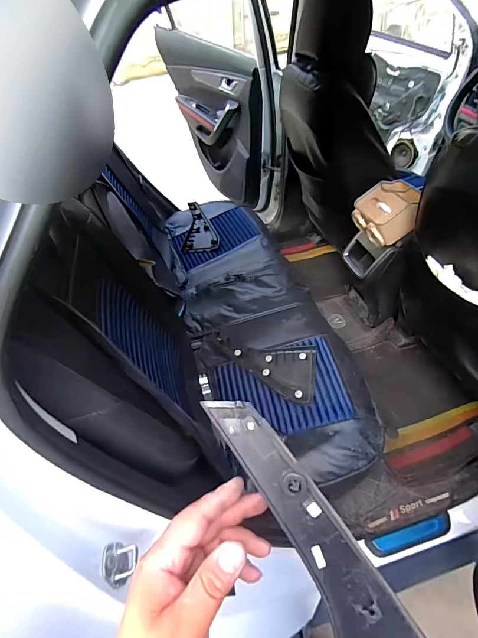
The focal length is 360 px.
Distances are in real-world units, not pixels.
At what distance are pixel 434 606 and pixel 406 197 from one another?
1.336 metres

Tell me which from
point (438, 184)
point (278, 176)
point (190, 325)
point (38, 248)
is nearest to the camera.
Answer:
point (38, 248)

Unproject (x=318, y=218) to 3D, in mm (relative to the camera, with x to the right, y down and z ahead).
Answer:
(319, -402, 1440)

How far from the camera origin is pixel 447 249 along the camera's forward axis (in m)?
0.919

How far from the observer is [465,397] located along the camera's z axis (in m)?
1.133

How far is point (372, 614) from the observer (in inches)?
10.68

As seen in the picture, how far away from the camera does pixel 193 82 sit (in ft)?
5.283

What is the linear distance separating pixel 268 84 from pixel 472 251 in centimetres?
104.0

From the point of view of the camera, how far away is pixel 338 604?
0.279 m

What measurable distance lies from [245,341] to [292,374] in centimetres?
18.2

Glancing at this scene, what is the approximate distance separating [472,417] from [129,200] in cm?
130.0

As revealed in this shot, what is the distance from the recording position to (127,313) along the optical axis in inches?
30.54

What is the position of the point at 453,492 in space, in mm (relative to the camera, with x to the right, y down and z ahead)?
(561, 453, 944)

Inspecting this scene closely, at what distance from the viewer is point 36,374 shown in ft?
1.290

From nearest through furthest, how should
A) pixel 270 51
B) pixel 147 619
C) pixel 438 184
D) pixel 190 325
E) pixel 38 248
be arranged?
1. pixel 147 619
2. pixel 38 248
3. pixel 438 184
4. pixel 190 325
5. pixel 270 51

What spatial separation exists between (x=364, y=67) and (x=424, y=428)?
3.513 ft

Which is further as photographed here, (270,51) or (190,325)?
(270,51)

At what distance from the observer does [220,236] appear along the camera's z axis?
1361 mm

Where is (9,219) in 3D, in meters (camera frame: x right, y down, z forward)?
(-0.176, -0.076, 0.277)

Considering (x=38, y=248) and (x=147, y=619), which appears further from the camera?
(x=38, y=248)

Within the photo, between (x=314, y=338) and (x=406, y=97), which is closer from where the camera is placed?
(x=314, y=338)

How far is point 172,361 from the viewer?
89.6 centimetres

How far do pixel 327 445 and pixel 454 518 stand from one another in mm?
448
